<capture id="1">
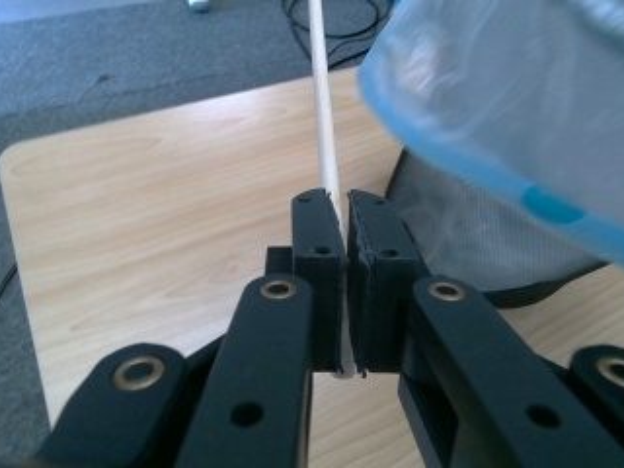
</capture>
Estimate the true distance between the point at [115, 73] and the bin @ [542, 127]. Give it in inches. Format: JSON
{"result_in": 54.0}

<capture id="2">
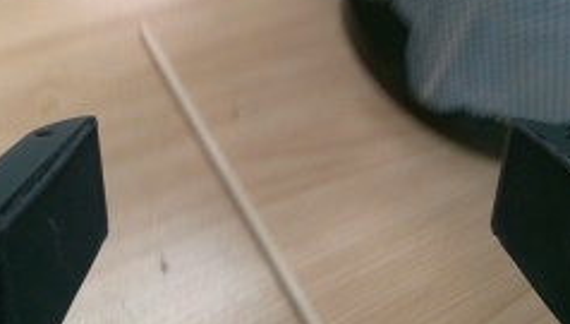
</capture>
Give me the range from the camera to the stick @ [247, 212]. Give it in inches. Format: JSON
{"result_in": 8.7}

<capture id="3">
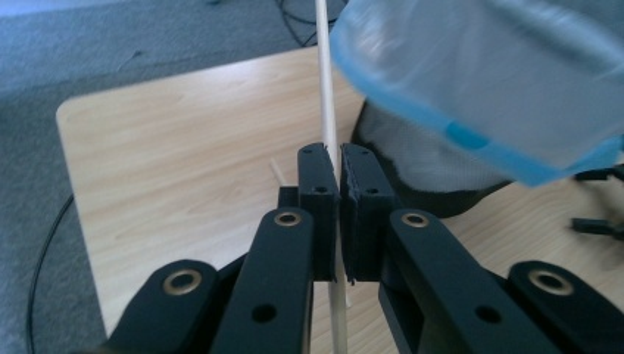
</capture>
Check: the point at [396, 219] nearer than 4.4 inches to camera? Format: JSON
{"result": true}

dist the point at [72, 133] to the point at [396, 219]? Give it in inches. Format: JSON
{"result_in": 17.3}

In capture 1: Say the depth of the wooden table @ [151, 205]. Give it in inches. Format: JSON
{"result_in": 15.6}

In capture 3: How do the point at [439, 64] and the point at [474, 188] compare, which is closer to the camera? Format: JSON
{"result": "point at [439, 64]"}

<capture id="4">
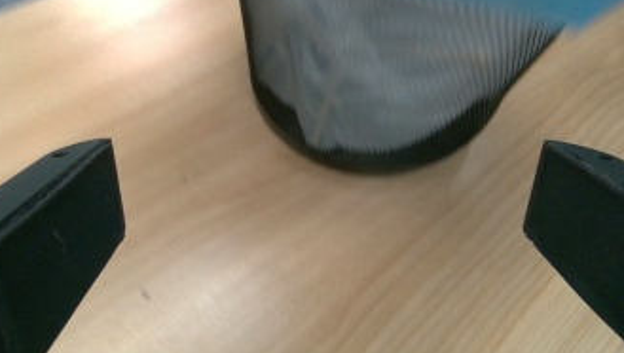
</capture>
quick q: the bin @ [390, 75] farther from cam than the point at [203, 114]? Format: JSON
{"result": false}

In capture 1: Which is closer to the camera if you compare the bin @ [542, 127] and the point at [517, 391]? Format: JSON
{"result": "point at [517, 391]"}

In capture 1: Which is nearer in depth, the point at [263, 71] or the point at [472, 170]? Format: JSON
{"result": "point at [472, 170]"}

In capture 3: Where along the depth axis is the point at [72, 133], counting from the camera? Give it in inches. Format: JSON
{"result_in": 15.0}

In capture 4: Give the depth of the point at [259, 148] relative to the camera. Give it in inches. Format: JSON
{"result_in": 11.7}

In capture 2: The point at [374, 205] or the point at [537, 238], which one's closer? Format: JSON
{"result": "point at [537, 238]"}

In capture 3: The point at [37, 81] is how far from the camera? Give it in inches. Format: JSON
{"result_in": 43.9}

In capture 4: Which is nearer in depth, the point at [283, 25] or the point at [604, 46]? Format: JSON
{"result": "point at [283, 25]"}

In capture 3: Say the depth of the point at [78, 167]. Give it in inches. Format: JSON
{"result_in": 14.3}

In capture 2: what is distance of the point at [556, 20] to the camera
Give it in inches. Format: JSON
{"result_in": 7.4}

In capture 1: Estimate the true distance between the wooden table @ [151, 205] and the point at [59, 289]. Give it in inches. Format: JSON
{"result_in": 4.1}

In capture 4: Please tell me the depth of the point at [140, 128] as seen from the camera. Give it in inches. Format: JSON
{"result_in": 11.7}

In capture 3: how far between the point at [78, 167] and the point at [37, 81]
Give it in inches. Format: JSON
{"result_in": 42.4}

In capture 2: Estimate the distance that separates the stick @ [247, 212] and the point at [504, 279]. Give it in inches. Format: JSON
{"result_in": 4.5}

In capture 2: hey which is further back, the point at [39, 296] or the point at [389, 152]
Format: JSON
{"result": "point at [389, 152]"}

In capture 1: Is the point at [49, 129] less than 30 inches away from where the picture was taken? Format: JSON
{"result": false}

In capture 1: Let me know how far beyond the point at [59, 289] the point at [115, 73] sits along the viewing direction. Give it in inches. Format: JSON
{"result_in": 37.0}

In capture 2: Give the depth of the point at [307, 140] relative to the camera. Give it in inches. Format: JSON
{"result_in": 9.6}

